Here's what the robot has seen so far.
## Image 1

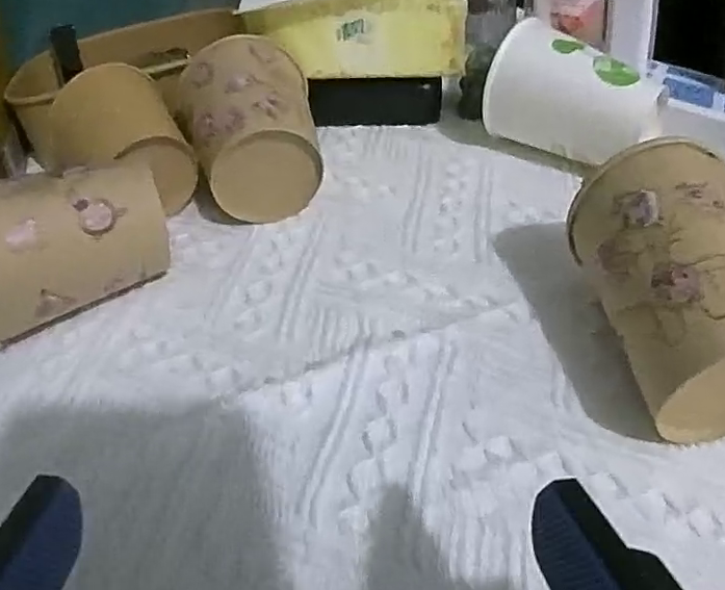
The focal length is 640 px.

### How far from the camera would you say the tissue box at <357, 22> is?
13.3 in or so.

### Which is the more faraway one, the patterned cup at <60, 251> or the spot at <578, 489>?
It's the patterned cup at <60, 251>.

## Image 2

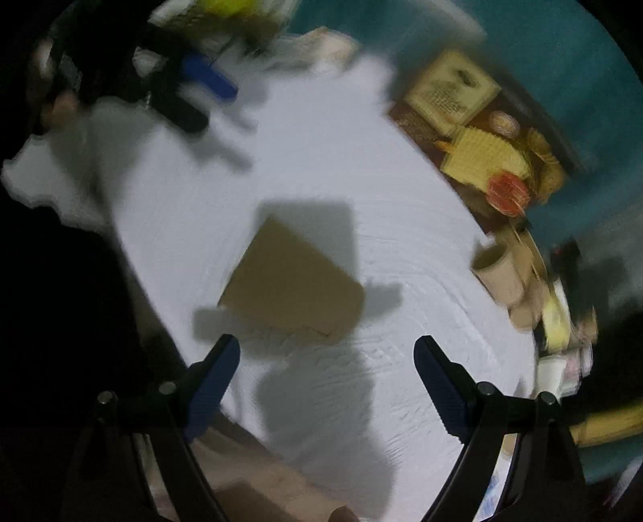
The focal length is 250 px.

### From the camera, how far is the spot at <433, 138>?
Estimated at 15.5 in.

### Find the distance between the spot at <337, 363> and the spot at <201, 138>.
Close to 10.8 in.

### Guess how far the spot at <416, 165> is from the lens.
Estimated at 15.4 in.

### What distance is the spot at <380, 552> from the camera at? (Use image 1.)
Depth: 7.0 in.

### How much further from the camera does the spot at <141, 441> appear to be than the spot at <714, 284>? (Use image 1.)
About 1.5 in.

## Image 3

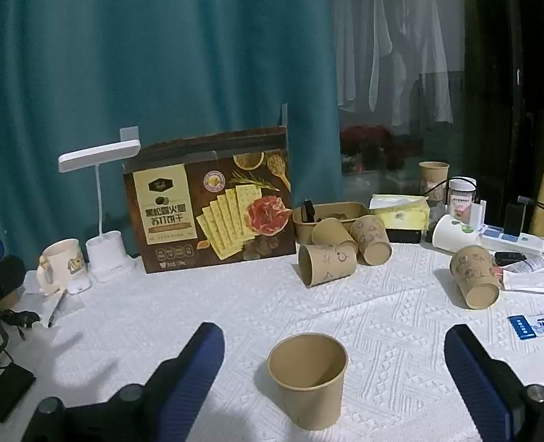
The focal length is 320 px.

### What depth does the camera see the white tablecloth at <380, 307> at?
18.2 in from the camera.

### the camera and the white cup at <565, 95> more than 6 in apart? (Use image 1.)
Yes.

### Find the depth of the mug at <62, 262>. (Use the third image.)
24.0 in from the camera.

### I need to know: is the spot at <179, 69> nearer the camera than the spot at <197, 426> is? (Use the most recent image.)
No.

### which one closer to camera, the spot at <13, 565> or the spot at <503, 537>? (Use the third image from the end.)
The nearer one is the spot at <13, 565>.

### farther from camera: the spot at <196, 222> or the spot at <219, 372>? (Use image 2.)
The spot at <196, 222> is the more distant one.

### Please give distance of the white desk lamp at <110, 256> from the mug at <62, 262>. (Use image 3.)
4.8 in

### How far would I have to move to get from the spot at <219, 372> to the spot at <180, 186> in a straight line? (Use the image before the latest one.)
About 7.4 in, straight-line.

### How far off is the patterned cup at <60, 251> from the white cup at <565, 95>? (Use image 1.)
About 9.7 in apart.

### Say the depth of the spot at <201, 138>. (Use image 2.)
Approximately 8.9 in.

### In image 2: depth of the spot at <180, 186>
It's 7.8 in away.

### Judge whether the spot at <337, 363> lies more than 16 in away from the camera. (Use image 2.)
No.

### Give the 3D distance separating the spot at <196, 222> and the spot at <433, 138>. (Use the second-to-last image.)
Approximately 17.1 in.

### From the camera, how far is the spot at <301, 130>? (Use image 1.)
Approximately 11.4 in.

